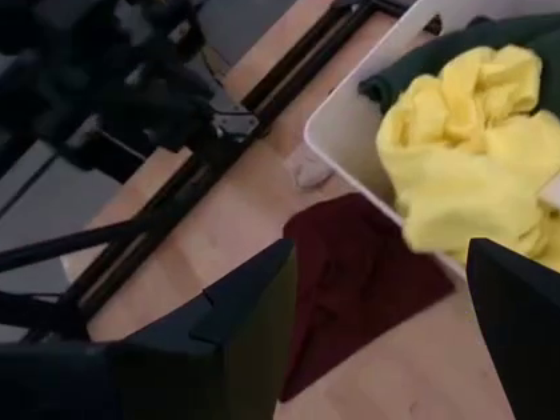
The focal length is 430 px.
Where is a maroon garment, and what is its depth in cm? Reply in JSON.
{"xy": [368, 284], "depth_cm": 51.6}
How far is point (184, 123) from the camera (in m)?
0.62
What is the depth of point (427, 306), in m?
0.49
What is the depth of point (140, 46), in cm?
41.7
